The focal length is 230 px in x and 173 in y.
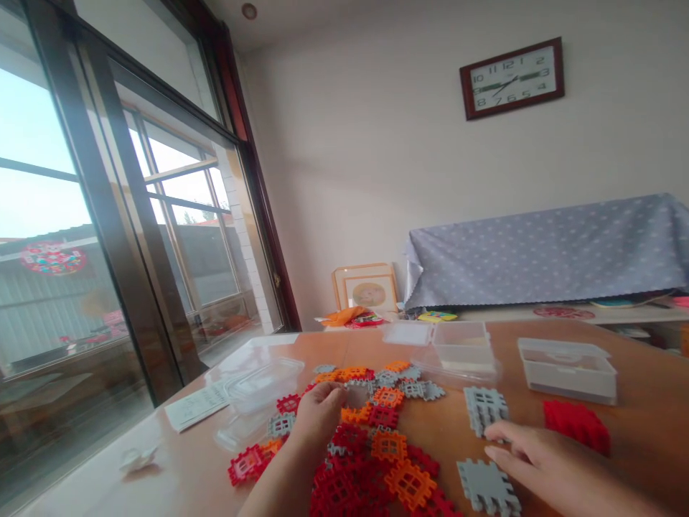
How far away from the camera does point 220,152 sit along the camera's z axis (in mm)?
1560

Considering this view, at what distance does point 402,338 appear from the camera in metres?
0.535

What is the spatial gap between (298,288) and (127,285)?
1209mm

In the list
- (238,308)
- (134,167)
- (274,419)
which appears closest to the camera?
(274,419)

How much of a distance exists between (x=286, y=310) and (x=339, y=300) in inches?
17.09

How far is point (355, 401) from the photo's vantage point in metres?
0.392

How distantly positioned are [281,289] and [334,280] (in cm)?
42.7

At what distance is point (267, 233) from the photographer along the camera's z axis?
5.275ft

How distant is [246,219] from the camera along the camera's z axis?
1.621 metres

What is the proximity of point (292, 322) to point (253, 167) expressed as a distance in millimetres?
1555

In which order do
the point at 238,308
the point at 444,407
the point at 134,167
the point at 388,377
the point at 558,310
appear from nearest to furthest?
the point at 444,407 → the point at 388,377 → the point at 134,167 → the point at 558,310 → the point at 238,308

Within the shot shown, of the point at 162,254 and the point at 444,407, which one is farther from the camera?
the point at 162,254

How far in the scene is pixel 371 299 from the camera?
1.832 meters

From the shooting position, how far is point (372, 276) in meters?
1.788

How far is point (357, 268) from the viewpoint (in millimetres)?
1789

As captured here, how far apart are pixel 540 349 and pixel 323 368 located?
0.494m

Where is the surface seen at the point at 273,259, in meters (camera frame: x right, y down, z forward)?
(-0.521, 0.006, 1.626)

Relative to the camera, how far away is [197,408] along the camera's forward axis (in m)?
0.511

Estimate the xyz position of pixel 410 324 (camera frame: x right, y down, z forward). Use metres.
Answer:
(0.171, 0.231, 0.607)

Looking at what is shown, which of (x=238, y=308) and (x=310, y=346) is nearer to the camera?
(x=310, y=346)

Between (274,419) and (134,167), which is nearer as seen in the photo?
(274,419)

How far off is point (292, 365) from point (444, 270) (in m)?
1.259

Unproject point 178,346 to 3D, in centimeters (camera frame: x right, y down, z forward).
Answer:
(-63.8, 44.6, 81.5)
